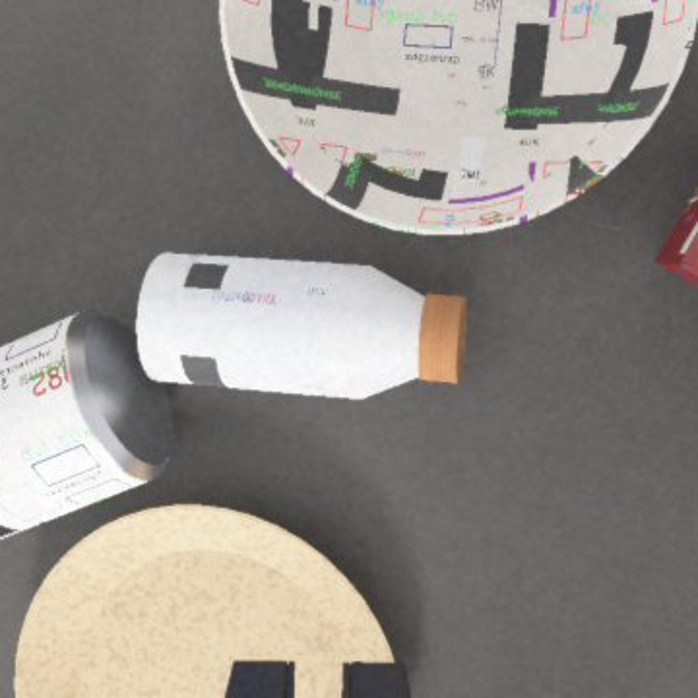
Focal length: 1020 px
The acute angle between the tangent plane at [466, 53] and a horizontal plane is 0 deg.
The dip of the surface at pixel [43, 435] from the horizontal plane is 7 deg.
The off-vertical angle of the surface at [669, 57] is 23 deg.
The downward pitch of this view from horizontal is 77 deg.
